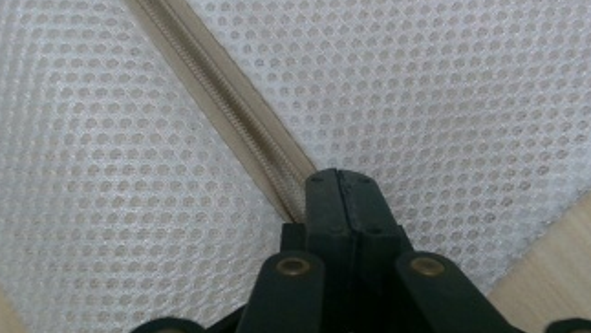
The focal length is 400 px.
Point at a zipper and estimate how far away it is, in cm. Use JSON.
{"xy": [218, 108], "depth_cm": 10.3}
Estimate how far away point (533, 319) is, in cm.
10.8
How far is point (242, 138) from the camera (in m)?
0.10
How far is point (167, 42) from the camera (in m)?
0.11
